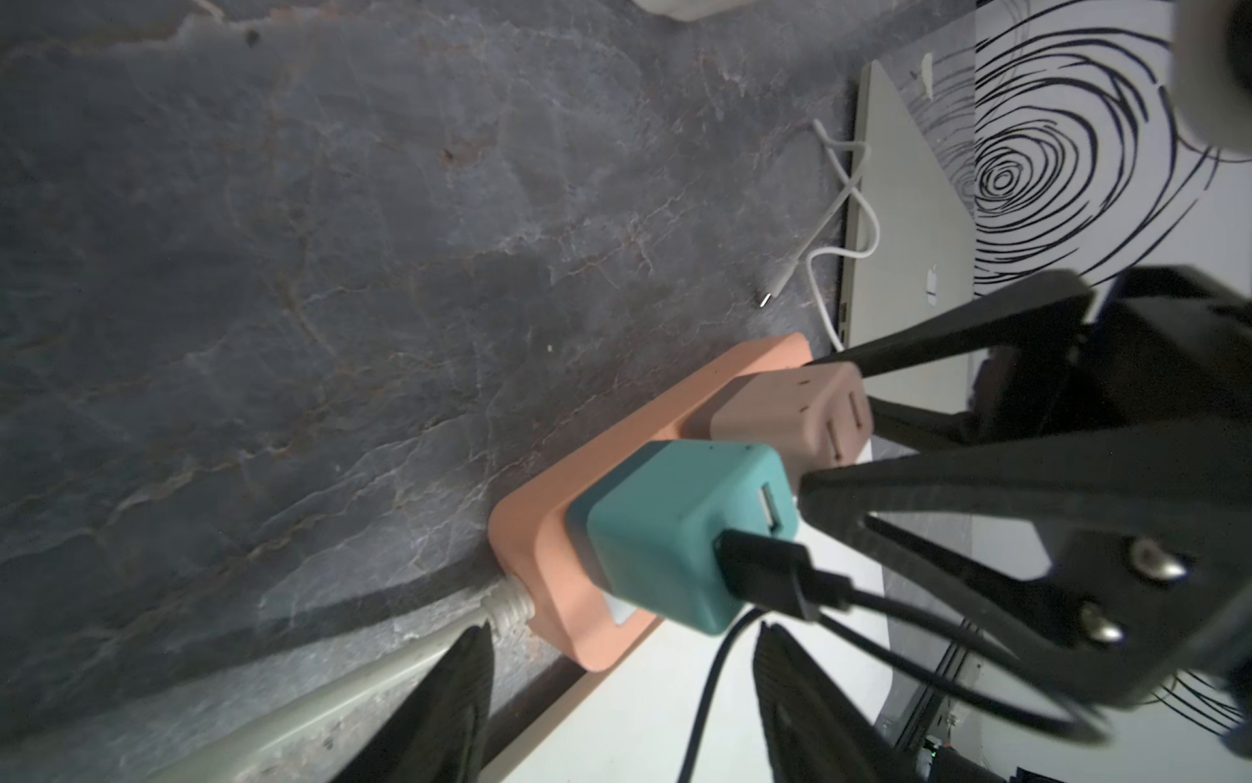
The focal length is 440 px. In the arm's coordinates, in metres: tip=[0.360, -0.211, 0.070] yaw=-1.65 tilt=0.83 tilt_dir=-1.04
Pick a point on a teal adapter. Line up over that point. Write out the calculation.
Teal adapter: pixel (645, 523)
Going straight down, the gripper lands at: (562, 605)
Gap right in the image ≈ 0.003 m
Gap up in the image ≈ 0.025 m
Image right, in the arm's axes = (cos(yaw), sin(yaw)) = (cos(-1.65), sin(-1.65)) = (-0.079, -0.997)
Image up, in the arm's axes = (-sin(yaw), cos(yaw)) = (0.997, -0.079)
Move = gap right * image right + gap up * image up = 0.003 * (-0.079, -0.997) + 0.025 * (0.997, -0.079) = (0.025, -0.005) m
Target = tip + move = (0.360, -0.211) + (0.025, -0.005) = (0.385, -0.216) m
Length of the move = sqrt(0.025^2 + (-0.005)^2) = 0.025 m
Lined up already (within 0.02 m)? 0.025 >= 0.02, so no
